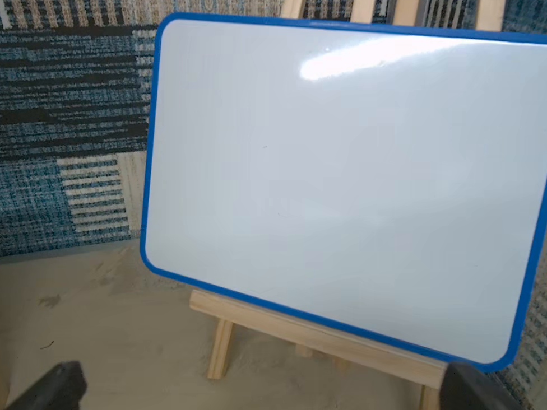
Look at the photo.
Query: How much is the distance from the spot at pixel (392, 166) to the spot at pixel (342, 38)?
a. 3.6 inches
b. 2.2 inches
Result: a
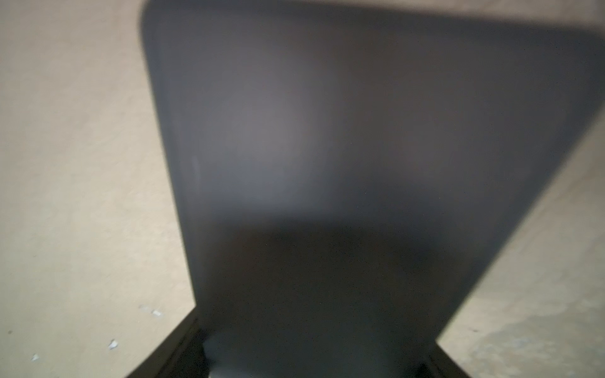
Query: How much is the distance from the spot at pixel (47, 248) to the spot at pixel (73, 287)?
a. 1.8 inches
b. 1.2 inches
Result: b
